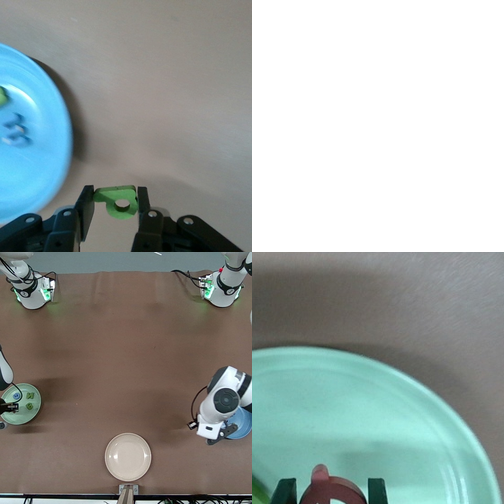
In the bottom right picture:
the spot at pixel x=501, y=357 depth value: 7.3 inches
the pale mint green plate @ x=317, y=406 depth value: 7.2 inches
the spot at pixel x=450, y=467 depth value: 7.6 inches
the spot at pixel x=378, y=473 depth value: 7.7 inches
the spot at pixel x=316, y=412 depth value: 7.3 inches
the spot at pixel x=484, y=438 depth value: 7.7 inches
measured distance the spot at pixel x=378, y=473 to the pale mint green plate @ x=317, y=406: 2.0 inches
